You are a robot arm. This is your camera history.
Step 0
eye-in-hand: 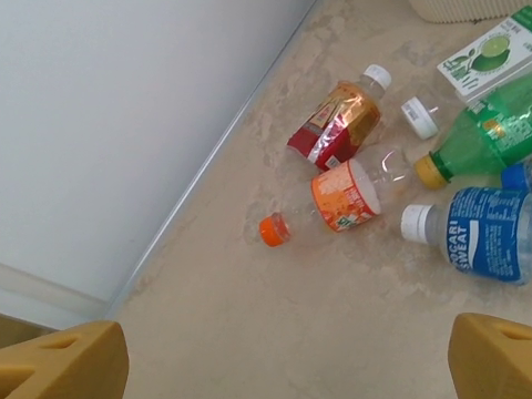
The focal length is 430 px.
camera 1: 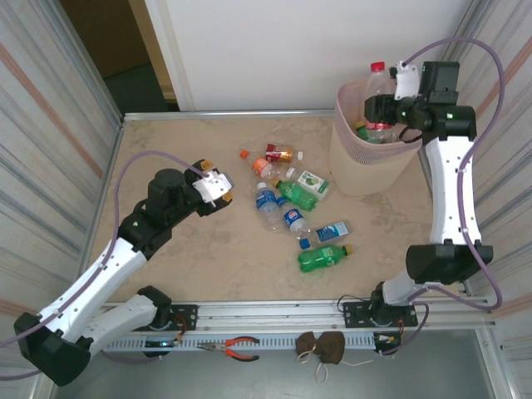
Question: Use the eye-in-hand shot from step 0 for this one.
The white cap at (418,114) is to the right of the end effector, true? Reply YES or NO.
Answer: YES

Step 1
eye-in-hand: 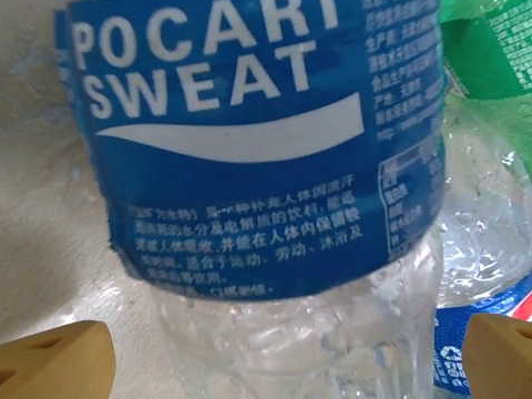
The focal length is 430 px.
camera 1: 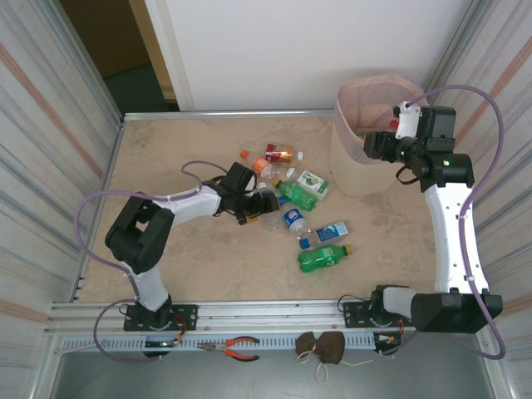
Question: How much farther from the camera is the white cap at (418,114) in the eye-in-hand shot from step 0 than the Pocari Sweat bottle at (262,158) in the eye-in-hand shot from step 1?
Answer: 34 centimeters

